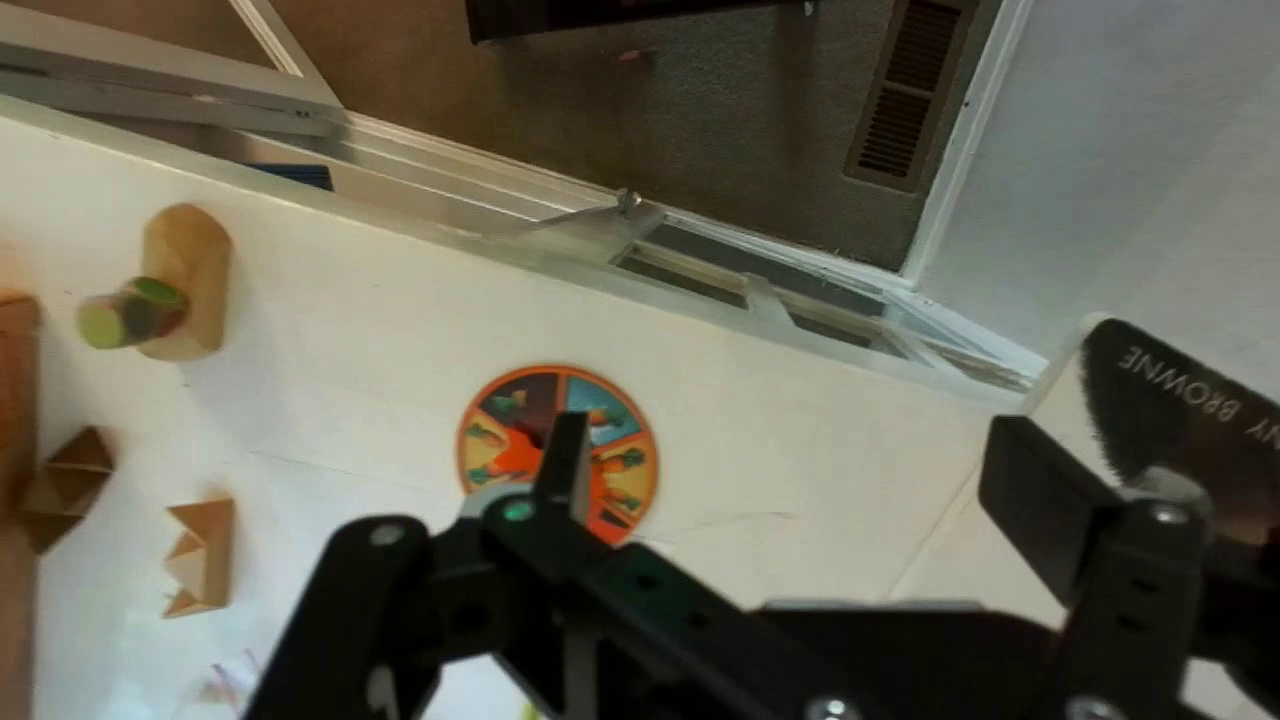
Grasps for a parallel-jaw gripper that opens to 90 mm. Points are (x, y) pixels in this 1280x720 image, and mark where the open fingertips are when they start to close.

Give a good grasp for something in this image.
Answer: [[164, 545], [249, 565]]

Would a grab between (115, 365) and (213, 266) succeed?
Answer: Yes

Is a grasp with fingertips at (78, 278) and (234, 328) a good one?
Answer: Yes

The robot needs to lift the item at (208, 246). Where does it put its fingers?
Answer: [[79, 286], [232, 322]]

